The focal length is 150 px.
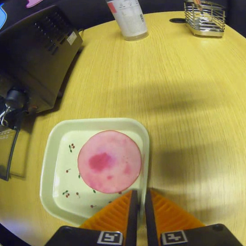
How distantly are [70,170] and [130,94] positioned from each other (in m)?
0.15

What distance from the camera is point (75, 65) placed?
30.9 cm

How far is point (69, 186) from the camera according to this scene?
0.18 meters

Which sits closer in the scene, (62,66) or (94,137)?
(94,137)

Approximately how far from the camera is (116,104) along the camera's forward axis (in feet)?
0.70

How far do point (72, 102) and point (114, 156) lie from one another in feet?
0.47

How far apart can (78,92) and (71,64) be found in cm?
12.2

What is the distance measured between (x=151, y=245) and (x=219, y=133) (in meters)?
0.15

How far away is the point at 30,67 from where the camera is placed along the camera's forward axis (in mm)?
182

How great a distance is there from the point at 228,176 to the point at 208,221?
6.3 centimetres

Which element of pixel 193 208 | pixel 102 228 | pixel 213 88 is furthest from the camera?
pixel 213 88

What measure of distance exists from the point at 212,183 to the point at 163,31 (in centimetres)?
35.1

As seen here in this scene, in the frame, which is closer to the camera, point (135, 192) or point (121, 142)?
point (135, 192)

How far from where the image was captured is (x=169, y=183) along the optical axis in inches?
5.63

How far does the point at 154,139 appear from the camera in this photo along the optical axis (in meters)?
0.17

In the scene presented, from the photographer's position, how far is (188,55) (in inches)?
8.30

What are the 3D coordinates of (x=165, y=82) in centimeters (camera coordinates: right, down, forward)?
(6.0, -6.8, 20.0)

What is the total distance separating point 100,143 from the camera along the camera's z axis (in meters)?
0.19

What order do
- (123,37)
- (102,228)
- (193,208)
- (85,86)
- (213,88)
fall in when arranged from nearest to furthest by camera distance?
(102,228) < (193,208) < (213,88) < (85,86) < (123,37)

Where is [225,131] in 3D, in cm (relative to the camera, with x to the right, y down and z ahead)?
(11.9, 0.9, 14.3)

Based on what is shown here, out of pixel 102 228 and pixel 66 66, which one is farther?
pixel 66 66

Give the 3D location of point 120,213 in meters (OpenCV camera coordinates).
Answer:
(-0.005, 0.081, 0.095)

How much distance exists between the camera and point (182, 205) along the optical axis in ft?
0.41
